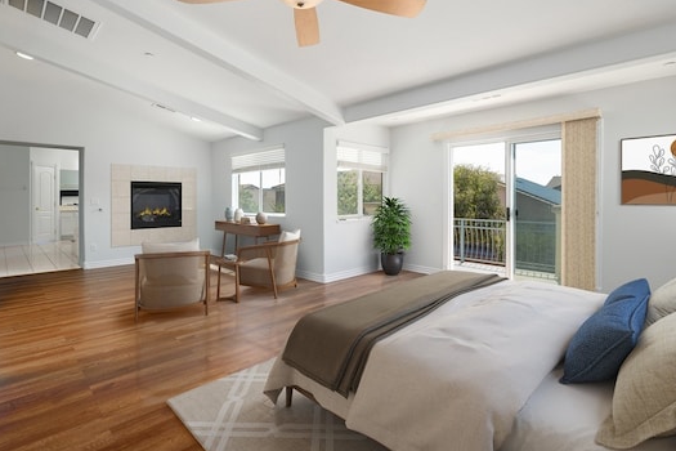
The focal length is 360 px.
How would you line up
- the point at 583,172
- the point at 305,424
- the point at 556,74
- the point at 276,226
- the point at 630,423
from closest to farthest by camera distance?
the point at 630,423
the point at 305,424
the point at 556,74
the point at 583,172
the point at 276,226

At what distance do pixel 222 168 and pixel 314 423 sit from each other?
6.78 metres

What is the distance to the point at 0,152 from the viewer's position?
28.3 ft

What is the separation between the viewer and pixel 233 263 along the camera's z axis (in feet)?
15.8

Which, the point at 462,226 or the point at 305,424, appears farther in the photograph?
the point at 462,226

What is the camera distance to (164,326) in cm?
367

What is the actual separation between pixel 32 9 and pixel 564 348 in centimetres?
531

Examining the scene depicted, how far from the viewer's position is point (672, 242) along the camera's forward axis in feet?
12.4

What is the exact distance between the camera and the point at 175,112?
6174 mm

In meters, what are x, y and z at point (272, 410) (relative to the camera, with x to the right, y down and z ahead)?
(-0.40, 1.11, 2.23)

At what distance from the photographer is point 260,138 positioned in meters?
6.70

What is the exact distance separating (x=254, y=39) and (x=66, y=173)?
9597mm

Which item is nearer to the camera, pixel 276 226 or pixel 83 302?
pixel 83 302

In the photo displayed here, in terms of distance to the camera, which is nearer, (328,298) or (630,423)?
(630,423)

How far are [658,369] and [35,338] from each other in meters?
4.42

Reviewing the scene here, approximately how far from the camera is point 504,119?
4.93m

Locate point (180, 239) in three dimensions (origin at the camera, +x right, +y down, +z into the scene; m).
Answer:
(-3.39, 0.28, 7.84)

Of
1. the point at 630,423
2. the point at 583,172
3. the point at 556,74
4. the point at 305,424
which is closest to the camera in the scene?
the point at 630,423

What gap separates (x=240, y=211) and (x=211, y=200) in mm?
1885

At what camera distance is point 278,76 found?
166 inches

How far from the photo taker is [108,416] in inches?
85.8

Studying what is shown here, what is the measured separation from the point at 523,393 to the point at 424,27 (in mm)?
2905

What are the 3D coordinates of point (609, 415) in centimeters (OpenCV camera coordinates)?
(92, 64, 122)
